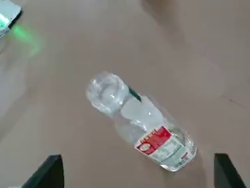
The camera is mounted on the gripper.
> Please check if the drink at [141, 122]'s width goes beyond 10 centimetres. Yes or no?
No.
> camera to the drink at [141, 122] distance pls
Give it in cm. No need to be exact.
Maybe 30 centimetres.
